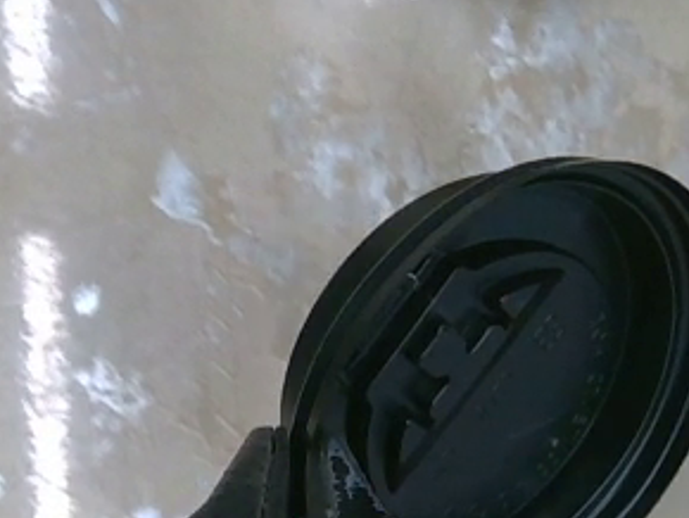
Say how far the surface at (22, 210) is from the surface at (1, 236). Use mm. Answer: Just about 11 millimetres.
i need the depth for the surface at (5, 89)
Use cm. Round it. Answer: It's 31 centimetres away.
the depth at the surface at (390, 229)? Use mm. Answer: Maybe 152 millimetres.
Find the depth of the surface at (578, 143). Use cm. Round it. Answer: About 32 centimetres.
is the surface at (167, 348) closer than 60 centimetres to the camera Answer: Yes.
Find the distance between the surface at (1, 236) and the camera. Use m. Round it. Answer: Around 0.31 metres.
